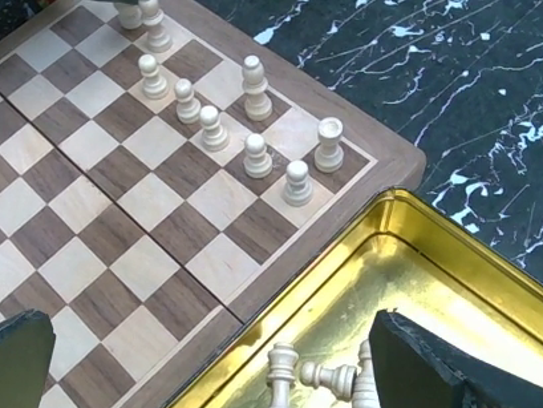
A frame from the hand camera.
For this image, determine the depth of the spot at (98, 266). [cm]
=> 31.3 centimetres.
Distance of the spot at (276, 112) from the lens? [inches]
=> 14.1 inches.
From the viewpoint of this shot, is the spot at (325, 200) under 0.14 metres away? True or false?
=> False.
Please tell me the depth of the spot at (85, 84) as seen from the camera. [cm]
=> 38.4 centimetres.
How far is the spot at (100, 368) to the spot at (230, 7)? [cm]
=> 28.7 centimetres.
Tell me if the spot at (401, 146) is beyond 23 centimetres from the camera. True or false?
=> True.
